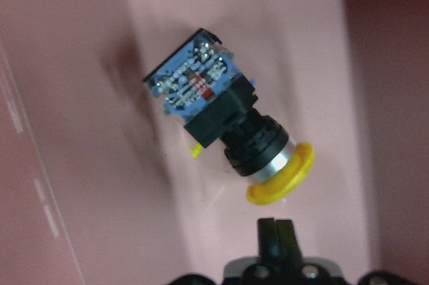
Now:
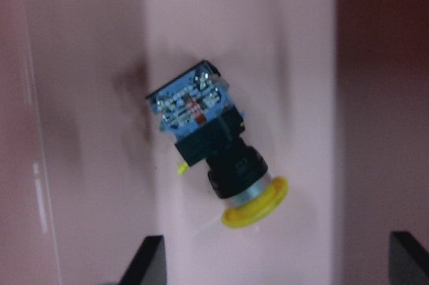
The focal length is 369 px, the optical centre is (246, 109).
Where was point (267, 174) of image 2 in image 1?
[289, 143]
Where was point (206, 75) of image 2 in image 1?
[207, 45]
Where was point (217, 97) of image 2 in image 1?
[223, 67]
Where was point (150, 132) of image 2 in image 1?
[153, 118]
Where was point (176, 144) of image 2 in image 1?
[185, 126]
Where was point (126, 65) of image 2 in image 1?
[114, 48]
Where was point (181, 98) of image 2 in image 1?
[182, 75]
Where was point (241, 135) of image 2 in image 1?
[254, 106]
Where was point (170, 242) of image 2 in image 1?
[194, 230]
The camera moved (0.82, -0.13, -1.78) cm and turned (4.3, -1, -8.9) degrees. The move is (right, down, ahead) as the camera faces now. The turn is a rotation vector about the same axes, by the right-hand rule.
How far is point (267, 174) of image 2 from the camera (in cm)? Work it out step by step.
In image 1: (289, 143)
Lens distortion: small
Corrected for the turn = (289, 143) rotated by (-4.3, 1, 8.9) degrees = (288, 178)
Disparity in x = 288 - 267 = 21 px
Pixels from centre = 288 - 246 = 42 px
Depth = (focal length × move right - pixels from centre × move ahead) / disparity = (369 × 0.82 - 42 × (-1.78)) / 21 = (302.58 - (-74.76)) / 21 = 377.34 / 21 = 18.0 cm
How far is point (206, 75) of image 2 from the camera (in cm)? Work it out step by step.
In image 1: (207, 45)
Lens distortion: small
Corrected for the turn = (207, 45) rotated by (-4.3, 1, 8.9) degrees = (222, 68)
Disparity in x = 222 - 206 = 16 px
Pixels from centre = 222 - 246 = -24 px
Depth = (focal length × move right - pixels from centre × move ahead) / disparity = (369 × 0.82 - (-24) × (-1.78)) / 16 = (302.58 - 42.72) / 16 = 259.86 / 16 = 16.2 cm
